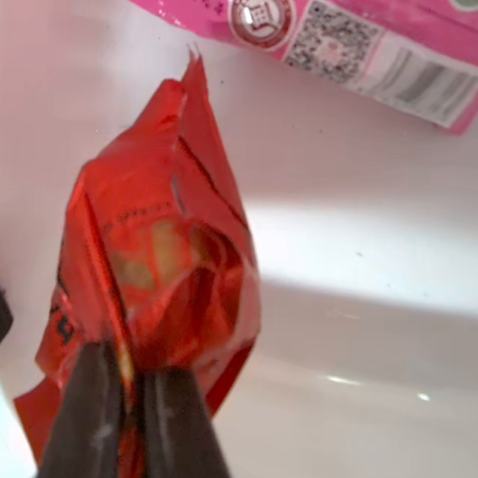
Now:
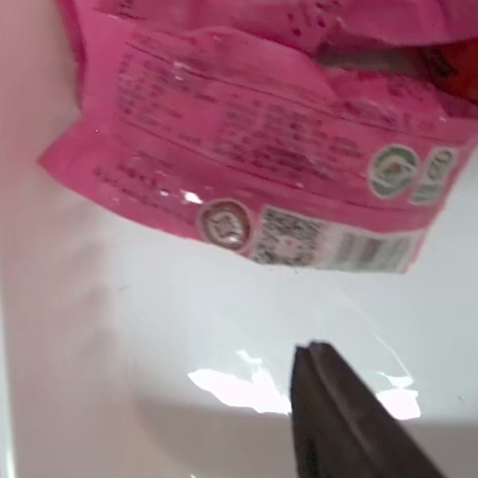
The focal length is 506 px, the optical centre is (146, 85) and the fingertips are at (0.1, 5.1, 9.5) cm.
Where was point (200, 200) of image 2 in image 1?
out of view
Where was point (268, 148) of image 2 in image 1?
out of view
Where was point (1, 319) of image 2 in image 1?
out of view
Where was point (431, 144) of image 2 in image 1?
out of view
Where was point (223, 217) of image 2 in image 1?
[260, 3]
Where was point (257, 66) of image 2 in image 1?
out of view
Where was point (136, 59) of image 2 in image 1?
out of view
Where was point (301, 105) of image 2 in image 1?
out of view
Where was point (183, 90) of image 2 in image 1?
out of view
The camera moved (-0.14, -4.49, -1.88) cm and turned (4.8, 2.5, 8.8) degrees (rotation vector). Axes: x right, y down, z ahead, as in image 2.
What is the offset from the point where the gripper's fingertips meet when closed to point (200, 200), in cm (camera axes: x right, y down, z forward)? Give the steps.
In image 1: out of view, so can't triangulate
Estimated depth ≈ 14.0 cm
Right of the camera ≈ 1.5 cm
Down from the camera ≈ 3.0 cm
Offset = (right, down, depth) - fingertips = (1.5, 3.0, 14.0) - (0.1, 5.1, 9.5) = (1.4, -2.1, 4.5) cm
Between the fingers? no
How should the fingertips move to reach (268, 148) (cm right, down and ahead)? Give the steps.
In image 1: out of view, so can't triangulate
Estimated depth ≈ 13.6 cm
Right of the camera = (x - centre x) · depth / focal length = (268 - 146) · 13.6 / 506 = 3.3 cm
Down from the camera = (y - centre y) · depth / focal length = (148 - 85) · 13.6 / 506 = 1.7 cm
Offset = (right, down, depth) - fingertips = (3.3, 1.7, 13.6) - (0.1, 5.1, 9.5) = (3.2, -3.4, 4.1) cm
Between the fingers? no
